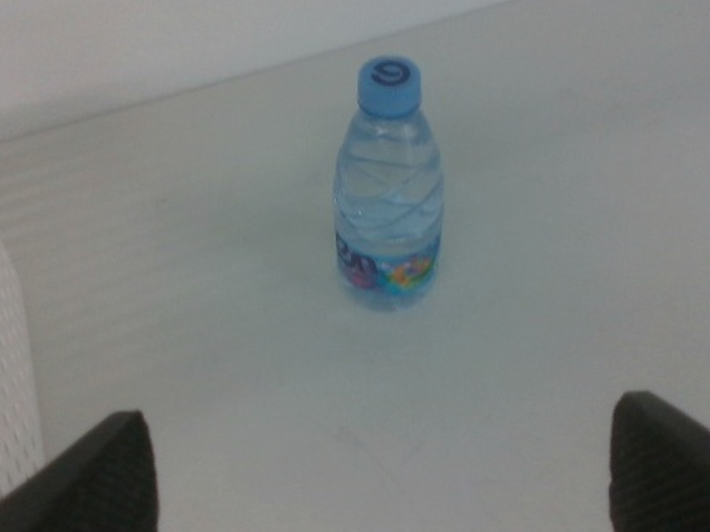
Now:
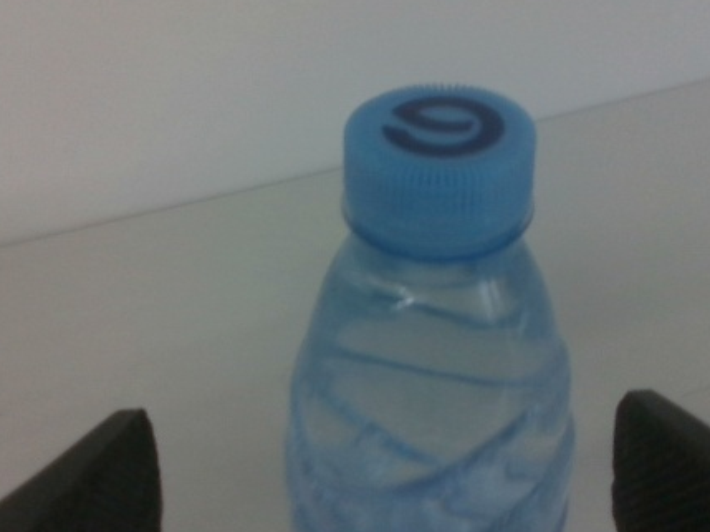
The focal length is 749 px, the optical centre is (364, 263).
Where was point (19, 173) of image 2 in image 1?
[144, 64]
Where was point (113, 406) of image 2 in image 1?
[225, 198]
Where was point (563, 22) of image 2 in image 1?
out of view
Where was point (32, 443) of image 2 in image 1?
[187, 217]
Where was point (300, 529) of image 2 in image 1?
[332, 250]
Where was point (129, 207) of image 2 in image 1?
[207, 82]
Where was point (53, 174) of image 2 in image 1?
[163, 64]
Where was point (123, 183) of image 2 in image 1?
[203, 66]
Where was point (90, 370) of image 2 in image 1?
[207, 180]
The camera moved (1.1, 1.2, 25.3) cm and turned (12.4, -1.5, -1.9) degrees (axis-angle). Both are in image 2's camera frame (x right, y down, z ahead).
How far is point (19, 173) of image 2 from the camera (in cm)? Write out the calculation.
In image 1: (144, 64)
Lens distortion: small
Corrected for the turn = (144, 64) rotated by (-12.4, 1.5, 1.9) degrees = (176, 225)
Disparity in x = 176 − 19 = 157 px
Pixels from centre = 176 − 364 = -188 px
Depth = (focal length × move right − pixels from centre × move ahead) / disparity = (749 × 1.1 − (-188) × 25.3) / 157 = (823.9 − (-4756.4)) / 157 = 5580.3 / 157 = 35.5 cm
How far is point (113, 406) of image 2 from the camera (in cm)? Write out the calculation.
In image 1: (225, 198)
Lens distortion: small
Corrected for the turn = (225, 198) rotated by (-12.4, 1.5, 1.9) degrees = (244, 356)
Disparity in x = 244 − 113 = 131 px
Pixels from centre = 244 − 364 = -120 px
Depth = (focal length × move right − pixels from centre × move ahead) / disparity = (749 × 1.1 − (-120) × 25.3) / 131 = (823.9 − (-3036)) / 131 = 3859.9 / 131 = 29.5 cm
